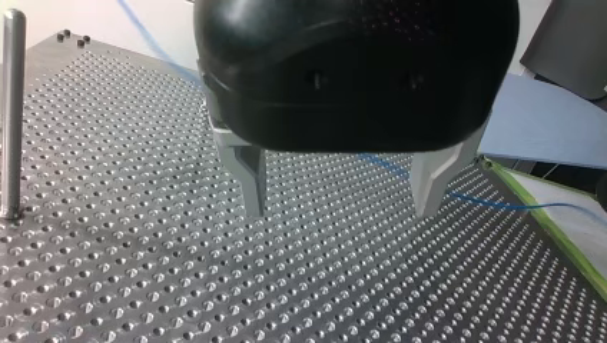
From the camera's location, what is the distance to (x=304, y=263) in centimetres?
41.2

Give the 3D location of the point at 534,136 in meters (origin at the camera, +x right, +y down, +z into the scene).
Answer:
(0.524, -0.113, 1.013)

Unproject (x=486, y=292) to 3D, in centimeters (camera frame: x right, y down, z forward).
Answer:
(19.4, 11.7, 47.7)

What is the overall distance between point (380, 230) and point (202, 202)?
0.683ft

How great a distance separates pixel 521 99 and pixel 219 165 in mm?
976

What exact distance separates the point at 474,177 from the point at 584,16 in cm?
90.5

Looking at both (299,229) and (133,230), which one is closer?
(133,230)

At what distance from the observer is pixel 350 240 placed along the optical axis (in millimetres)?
472

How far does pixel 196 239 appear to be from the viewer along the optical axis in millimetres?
389

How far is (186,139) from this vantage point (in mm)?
543

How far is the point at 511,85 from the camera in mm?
1264

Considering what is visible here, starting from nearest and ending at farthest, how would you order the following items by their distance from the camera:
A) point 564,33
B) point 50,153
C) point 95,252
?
point 95,252 < point 50,153 < point 564,33

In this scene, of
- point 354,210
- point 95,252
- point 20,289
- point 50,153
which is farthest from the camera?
point 354,210

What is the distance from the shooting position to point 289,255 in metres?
0.42

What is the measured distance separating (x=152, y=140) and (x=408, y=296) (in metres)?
0.34

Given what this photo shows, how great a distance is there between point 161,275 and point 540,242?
21.64 inches

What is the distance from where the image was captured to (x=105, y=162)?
0.44m

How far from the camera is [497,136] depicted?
3.233 feet

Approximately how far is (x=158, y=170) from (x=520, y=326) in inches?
16.09

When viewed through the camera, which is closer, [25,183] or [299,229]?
[25,183]

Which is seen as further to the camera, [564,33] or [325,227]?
[564,33]

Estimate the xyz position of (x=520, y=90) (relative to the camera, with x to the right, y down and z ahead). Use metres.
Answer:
(0.602, -0.269, 1.241)

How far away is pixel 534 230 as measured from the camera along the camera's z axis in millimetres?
673
